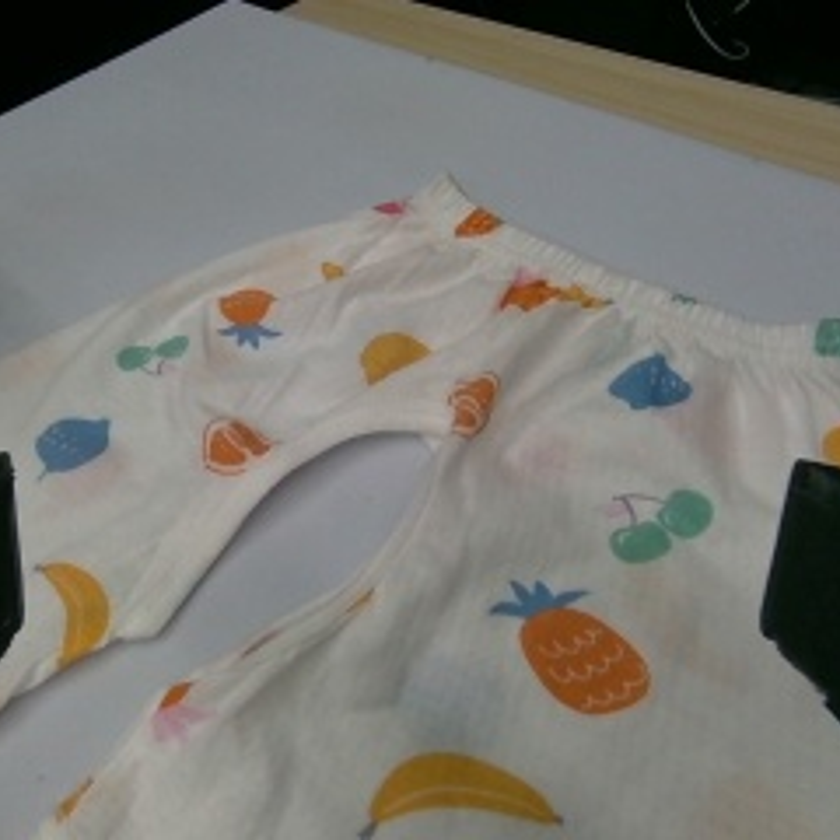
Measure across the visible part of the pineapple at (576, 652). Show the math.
True span ≈ 4.3 cm
Opposite edges: (513, 581), (625, 707)
Span in pixels = √((625 - 513)² + (707 - 581)²) = 169 px
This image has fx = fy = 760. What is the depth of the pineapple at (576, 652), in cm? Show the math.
Depth = focal length · true span / span in pixels = 760 · 4.3 / 169 = 19.3 cm
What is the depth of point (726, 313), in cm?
28.0
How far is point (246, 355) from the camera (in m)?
0.304
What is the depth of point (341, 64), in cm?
46.9
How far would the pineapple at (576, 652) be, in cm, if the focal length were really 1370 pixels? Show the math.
Depth = focal length · true span / span in pixels = 1370 · 4.3 / 169 = 34.9 cm
